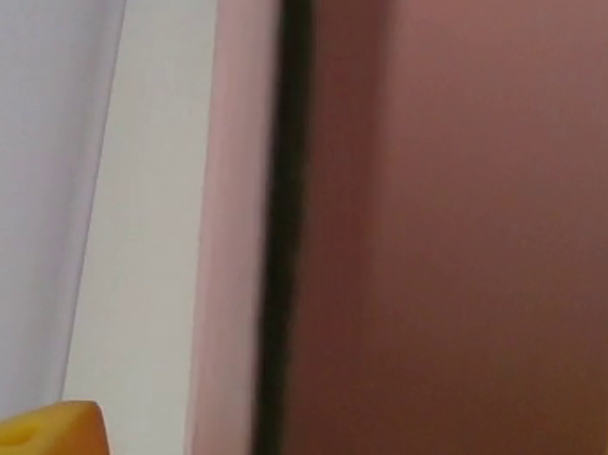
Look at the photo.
From the lens, the point at (x=57, y=297) is about 22 in away.
The picture puts the point at (x=32, y=426) at a depth of 3 in.
The distance separating the point at (x=32, y=426) and the point at (x=503, y=417) is roughly 2 in.
Relative to the camera, the point at (x=408, y=32) sits at a depth of 2 in.
